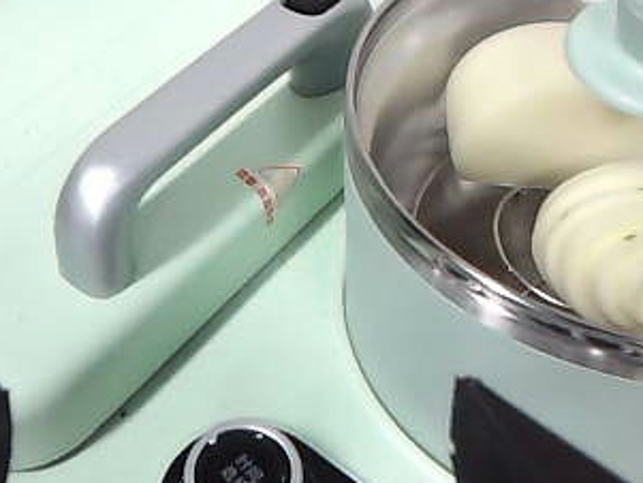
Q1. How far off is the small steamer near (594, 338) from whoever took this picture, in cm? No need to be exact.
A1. about 22 cm

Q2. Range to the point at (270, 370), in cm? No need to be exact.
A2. about 31 cm

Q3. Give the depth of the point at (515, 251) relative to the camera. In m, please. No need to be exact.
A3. about 0.30 m

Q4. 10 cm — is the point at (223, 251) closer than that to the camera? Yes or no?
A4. no

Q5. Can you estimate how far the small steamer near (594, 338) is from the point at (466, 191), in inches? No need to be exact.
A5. about 4 in

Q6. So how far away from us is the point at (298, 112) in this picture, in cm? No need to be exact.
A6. about 33 cm

